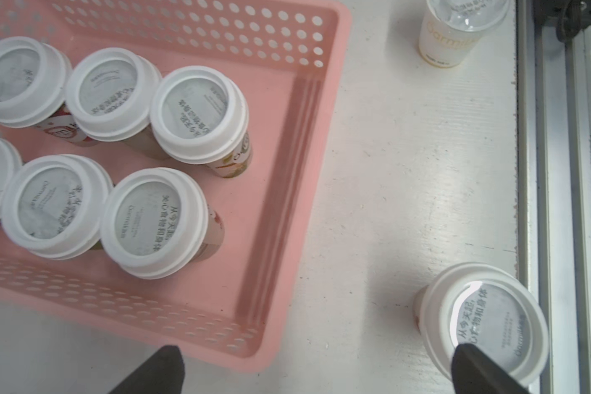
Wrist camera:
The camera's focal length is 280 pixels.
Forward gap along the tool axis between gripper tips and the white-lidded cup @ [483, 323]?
around 6.0 centimetres
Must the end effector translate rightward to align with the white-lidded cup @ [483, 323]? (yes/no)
yes
